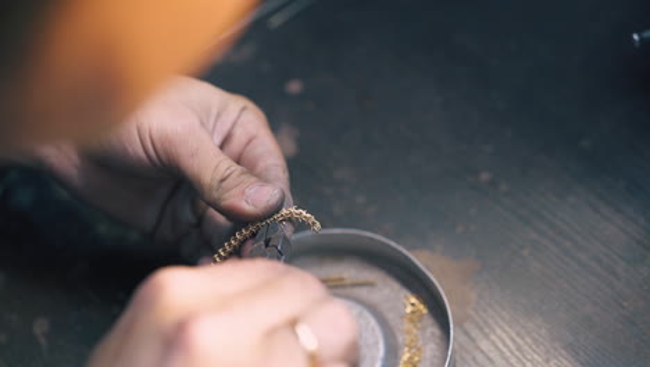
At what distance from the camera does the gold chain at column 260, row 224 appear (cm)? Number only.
40.6

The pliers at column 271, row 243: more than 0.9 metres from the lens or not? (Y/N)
N.

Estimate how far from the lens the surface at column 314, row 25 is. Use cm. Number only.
58.0

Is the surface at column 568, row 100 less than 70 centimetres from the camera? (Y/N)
Y.

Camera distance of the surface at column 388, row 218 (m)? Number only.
0.474

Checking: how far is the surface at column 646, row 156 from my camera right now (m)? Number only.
0.468

